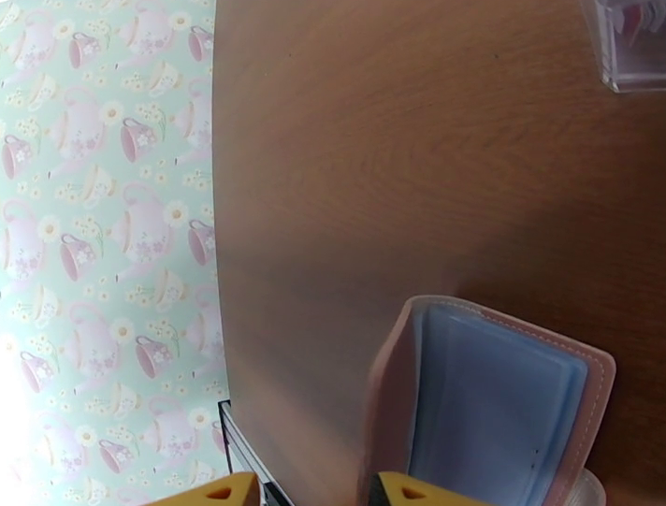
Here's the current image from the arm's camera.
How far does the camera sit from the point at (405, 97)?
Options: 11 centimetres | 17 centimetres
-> 17 centimetres
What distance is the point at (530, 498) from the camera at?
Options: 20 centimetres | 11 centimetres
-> 11 centimetres
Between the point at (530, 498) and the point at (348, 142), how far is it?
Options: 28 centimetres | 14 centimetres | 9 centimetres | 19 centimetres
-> 19 centimetres
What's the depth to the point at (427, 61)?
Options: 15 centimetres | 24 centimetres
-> 15 centimetres
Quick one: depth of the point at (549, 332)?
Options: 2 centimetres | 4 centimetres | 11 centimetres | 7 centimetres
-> 11 centimetres
